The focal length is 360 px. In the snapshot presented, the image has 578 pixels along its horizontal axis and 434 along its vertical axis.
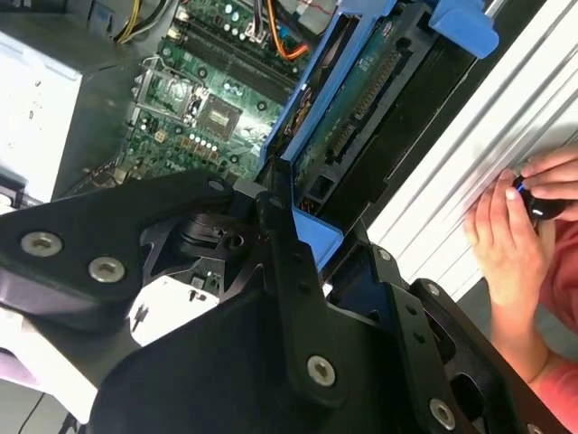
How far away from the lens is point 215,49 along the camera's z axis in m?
0.381

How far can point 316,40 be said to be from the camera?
0.328 m

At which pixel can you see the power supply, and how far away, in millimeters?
[36,108], 283 millimeters

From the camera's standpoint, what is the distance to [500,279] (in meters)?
0.497

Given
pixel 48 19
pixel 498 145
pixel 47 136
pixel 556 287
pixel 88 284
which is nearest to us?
pixel 88 284

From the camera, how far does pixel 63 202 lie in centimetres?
7.4

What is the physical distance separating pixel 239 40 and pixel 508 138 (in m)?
0.346

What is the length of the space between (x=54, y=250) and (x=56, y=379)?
0.074 feet

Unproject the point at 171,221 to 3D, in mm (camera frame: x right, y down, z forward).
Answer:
(-30, 2, 92)

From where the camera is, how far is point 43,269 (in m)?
0.060

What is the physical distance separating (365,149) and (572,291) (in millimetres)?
724

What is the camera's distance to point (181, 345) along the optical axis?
0.064 meters

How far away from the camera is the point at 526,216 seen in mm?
426

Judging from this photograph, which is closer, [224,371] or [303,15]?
[224,371]

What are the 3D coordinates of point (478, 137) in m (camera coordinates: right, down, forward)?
(0.238, -0.097, 0.444)

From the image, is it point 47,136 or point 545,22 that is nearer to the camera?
point 47,136

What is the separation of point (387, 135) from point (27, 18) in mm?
341

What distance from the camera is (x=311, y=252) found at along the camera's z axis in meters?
0.094
